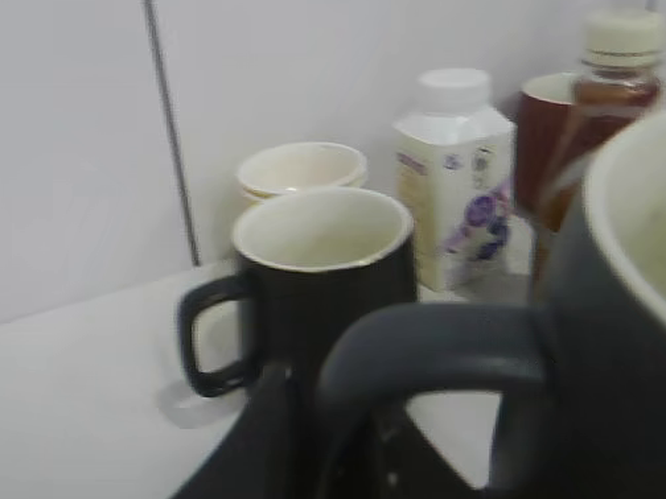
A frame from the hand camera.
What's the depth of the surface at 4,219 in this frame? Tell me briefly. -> 37.3cm.
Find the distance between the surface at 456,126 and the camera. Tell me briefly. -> 35.5cm from the camera.
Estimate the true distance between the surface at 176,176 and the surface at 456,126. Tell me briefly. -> roughly 17.7cm
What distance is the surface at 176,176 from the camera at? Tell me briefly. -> Around 41.1cm.
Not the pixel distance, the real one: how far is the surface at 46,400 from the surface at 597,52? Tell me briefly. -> Approximately 30.6cm.
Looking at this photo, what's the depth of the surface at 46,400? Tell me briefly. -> Depth: 32.7cm.
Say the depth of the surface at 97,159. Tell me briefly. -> That's 38.3cm.
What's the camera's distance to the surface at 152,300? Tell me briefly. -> Its depth is about 40.5cm.
